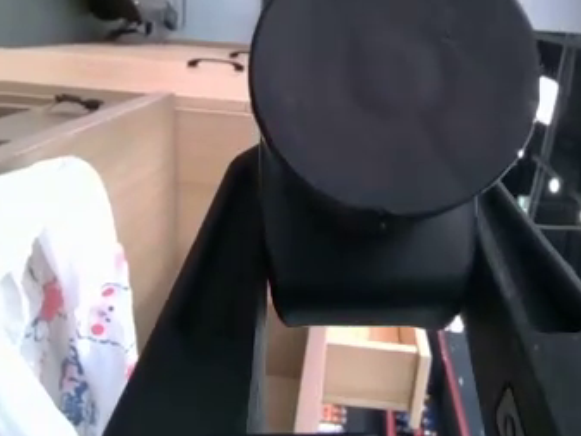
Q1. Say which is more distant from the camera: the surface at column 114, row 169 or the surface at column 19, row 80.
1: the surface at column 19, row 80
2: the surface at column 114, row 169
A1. 1

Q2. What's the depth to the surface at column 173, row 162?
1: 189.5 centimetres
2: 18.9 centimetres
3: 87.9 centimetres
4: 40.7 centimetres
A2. 3

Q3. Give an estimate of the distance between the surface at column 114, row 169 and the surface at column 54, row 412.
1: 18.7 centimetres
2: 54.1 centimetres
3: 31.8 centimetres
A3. 3

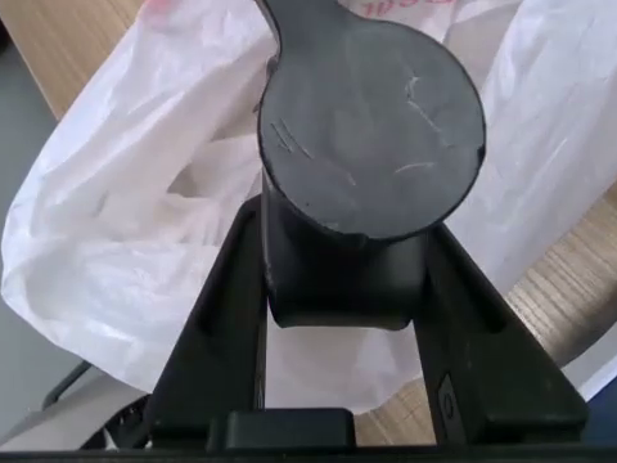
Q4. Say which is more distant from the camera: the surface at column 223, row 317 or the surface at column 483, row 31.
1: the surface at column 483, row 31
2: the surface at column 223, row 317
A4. 1

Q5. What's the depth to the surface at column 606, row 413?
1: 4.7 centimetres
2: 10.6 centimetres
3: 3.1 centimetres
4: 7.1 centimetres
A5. 2

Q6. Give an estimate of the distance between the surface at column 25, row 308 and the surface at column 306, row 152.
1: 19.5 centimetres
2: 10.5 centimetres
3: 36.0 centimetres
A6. 2

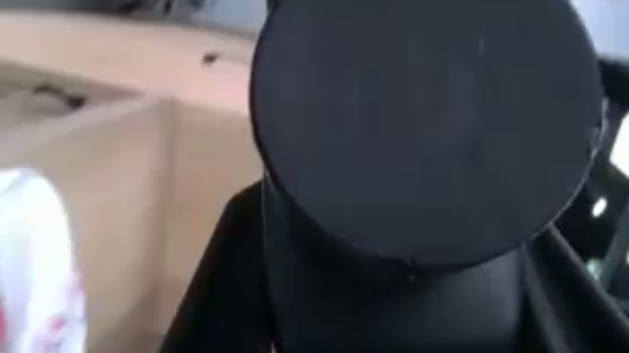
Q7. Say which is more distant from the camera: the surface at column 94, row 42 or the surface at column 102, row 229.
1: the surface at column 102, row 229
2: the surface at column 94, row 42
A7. 2

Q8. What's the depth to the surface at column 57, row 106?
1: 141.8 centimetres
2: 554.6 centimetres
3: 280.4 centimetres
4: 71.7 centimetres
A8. 4

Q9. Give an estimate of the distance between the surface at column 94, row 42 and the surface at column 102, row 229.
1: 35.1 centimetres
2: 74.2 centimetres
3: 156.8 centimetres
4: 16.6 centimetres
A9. 2

